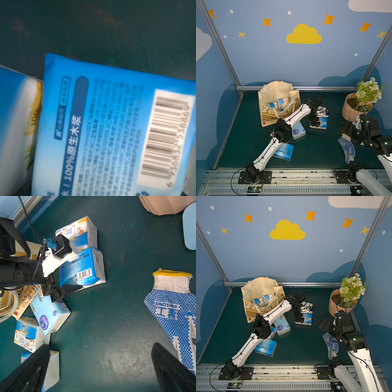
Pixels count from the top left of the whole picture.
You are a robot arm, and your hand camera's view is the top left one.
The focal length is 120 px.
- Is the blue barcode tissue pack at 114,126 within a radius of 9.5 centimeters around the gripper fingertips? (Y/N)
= Y.
